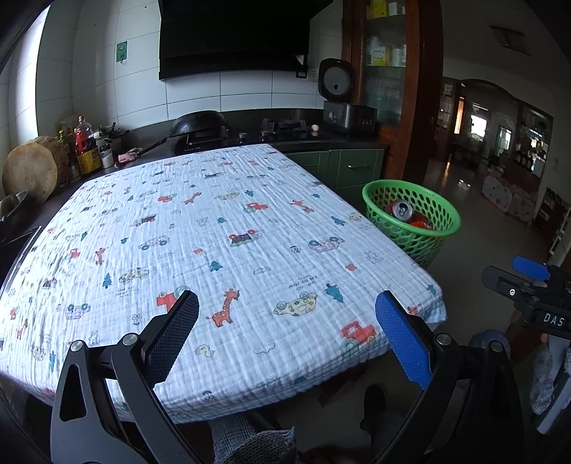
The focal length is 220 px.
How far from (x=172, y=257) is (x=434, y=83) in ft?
4.770

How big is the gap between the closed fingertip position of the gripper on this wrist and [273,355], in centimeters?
9.4

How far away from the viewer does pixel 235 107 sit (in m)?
1.176

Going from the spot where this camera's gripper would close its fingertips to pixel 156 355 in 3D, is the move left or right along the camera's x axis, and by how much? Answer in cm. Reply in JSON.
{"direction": "left", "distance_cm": 4.9}

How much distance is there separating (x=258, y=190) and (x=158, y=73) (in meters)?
1.077

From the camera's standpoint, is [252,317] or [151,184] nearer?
[252,317]

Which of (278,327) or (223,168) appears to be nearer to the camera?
(278,327)

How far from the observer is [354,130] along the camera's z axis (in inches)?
43.37

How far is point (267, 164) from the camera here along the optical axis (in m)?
0.609

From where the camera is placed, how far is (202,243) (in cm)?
30.9

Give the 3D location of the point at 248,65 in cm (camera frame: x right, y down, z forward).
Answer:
(-22.9, -96.5, 100.4)

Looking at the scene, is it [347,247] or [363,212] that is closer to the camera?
[347,247]

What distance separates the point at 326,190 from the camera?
466 millimetres

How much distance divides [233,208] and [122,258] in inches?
8.63

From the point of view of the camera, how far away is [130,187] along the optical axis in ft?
1.623

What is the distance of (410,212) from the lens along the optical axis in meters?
0.497

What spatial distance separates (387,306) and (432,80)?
4.533 ft

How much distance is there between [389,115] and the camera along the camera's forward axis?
112.1 cm

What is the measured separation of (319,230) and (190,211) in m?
0.238

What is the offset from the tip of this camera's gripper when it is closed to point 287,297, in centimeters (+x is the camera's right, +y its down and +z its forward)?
(0.1, 3.9, 10.6)

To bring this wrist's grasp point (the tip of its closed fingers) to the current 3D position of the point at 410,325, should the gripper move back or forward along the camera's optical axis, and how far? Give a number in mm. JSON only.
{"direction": "back", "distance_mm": 57}

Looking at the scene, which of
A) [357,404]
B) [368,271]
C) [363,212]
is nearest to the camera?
[368,271]

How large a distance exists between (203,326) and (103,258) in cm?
23.0

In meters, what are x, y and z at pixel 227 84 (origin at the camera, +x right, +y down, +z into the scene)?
(-0.359, -0.876, 1.073)

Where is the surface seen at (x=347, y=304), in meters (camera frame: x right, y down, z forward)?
(0.066, 0.081, 0.227)

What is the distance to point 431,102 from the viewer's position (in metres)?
0.909

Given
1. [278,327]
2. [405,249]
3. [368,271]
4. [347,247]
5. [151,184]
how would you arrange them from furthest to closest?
1. [151,184]
2. [405,249]
3. [347,247]
4. [368,271]
5. [278,327]
